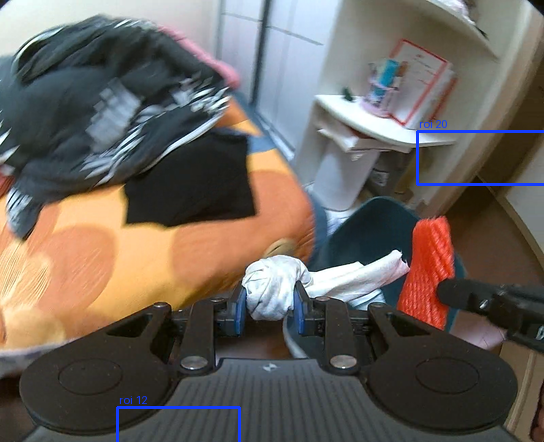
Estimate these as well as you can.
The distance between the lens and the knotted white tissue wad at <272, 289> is 12.7 centimetres.
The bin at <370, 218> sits 43.2 centimetres from the camera.
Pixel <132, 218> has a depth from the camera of 37.5 centimetres.
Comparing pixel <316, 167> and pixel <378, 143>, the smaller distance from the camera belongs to pixel <378, 143>.
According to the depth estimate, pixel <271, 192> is 44.4 centimetres from the camera.
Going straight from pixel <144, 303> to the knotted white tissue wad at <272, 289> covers 28.1 centimetres.
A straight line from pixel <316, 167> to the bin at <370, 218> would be 55.6 centimetres long.
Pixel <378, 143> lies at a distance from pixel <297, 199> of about 42.6 centimetres.
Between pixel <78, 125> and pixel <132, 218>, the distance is 22.9 centimetres.
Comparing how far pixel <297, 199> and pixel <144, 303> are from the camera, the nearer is pixel <144, 303>.
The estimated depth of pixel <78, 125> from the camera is 35.8 centimetres.
